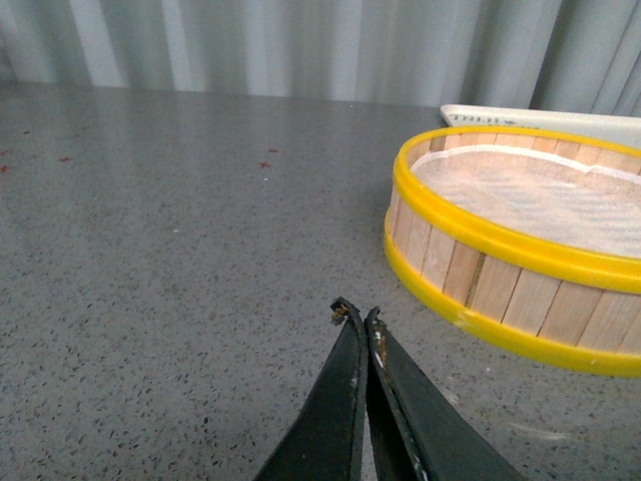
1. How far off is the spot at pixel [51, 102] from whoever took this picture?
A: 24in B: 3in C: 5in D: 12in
A
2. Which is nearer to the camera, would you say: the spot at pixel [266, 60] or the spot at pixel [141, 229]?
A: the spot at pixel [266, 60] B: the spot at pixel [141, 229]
B
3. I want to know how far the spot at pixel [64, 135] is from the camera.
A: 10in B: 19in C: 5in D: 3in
B
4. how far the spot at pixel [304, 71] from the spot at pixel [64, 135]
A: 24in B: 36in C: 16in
C
